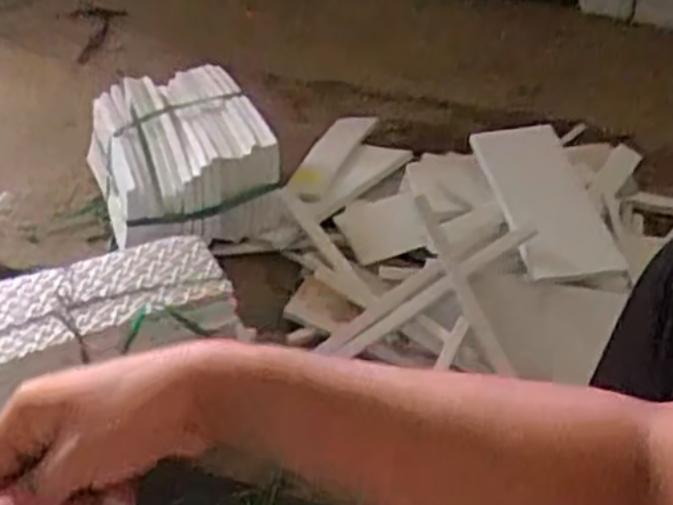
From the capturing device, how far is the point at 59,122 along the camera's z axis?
1398 millimetres

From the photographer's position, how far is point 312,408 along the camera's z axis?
0.447m

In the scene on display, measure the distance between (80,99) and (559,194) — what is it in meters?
0.743

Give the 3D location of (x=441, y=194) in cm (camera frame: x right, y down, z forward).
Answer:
(12.9, -7.1, 109.4)

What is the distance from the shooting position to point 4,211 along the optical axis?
1.123 meters

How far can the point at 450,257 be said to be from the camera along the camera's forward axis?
3.414ft

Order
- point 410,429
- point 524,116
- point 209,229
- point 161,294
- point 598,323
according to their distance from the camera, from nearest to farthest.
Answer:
point 410,429 < point 161,294 < point 598,323 < point 209,229 < point 524,116

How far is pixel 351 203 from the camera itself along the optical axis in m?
1.170

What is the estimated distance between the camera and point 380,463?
45.2cm

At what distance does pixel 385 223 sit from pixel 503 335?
0.218 meters

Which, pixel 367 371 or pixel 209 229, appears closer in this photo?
pixel 367 371

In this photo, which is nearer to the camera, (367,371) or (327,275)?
(367,371)

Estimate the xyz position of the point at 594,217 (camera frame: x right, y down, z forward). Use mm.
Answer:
(318, -43, 1094)

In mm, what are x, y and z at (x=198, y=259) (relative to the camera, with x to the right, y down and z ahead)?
(-147, 8, 943)

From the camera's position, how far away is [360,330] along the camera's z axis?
993 millimetres

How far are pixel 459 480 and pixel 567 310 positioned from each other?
573 millimetres

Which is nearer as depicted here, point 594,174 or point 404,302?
point 404,302

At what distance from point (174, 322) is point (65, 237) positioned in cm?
34.1

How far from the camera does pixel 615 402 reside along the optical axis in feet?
1.425

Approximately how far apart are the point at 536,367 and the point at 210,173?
0.438 m

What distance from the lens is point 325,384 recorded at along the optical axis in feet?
1.478

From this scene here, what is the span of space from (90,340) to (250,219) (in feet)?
1.042

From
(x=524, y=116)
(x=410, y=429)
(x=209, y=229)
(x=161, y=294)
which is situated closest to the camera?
(x=410, y=429)
